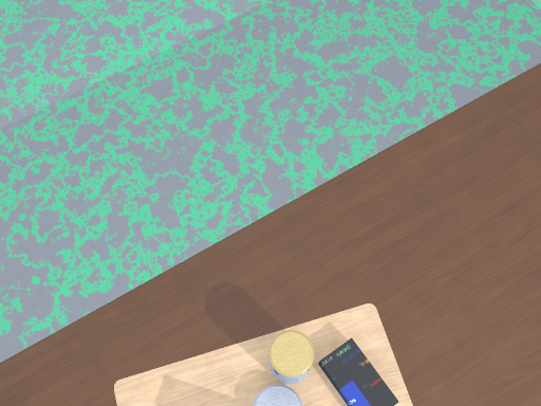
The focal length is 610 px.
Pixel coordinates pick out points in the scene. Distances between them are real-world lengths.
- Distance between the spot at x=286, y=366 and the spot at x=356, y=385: 141 mm
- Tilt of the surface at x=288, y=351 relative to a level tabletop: 0 deg
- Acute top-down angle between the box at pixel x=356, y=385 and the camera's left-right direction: 55 deg
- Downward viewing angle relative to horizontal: 67 deg
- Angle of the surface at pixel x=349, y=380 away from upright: 90 deg
